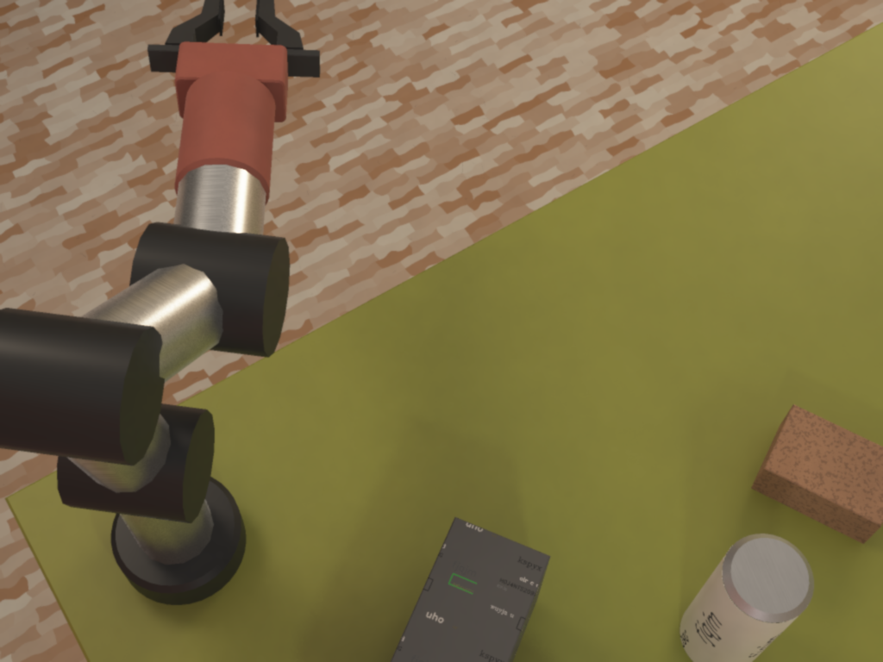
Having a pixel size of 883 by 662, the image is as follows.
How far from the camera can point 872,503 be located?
2.629ft

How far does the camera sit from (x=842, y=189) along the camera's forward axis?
979 mm

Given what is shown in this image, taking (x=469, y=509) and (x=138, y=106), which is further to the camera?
(x=138, y=106)

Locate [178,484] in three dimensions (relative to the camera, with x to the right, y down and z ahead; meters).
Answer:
(-0.146, 0.085, 0.650)

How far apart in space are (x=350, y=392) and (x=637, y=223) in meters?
0.277

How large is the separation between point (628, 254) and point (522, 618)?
1.156 ft

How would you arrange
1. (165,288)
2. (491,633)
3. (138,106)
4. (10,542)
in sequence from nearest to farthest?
1. (165,288)
2. (491,633)
3. (10,542)
4. (138,106)

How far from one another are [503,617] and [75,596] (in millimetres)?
302

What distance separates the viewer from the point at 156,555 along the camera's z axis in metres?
0.762

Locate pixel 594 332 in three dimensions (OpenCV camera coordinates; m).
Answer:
(0.118, 0.001, 0.907)

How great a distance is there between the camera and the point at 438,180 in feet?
6.077

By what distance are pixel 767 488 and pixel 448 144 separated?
115.4cm

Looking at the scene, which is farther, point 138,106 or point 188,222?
point 138,106

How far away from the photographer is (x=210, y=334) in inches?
23.97

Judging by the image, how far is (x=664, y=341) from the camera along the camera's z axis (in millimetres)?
904

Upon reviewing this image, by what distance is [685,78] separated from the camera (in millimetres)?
1966

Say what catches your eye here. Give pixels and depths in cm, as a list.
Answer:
- box (825, 474): 81.1 cm

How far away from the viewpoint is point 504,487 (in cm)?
84.3
